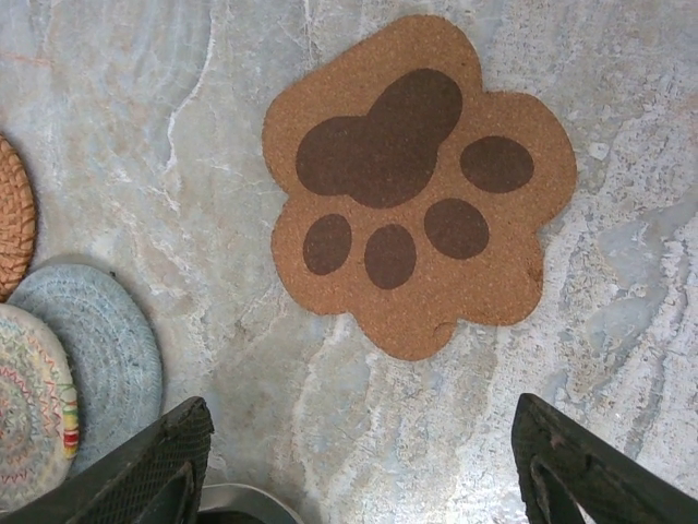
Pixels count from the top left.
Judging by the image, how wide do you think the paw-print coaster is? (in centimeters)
11.8 cm

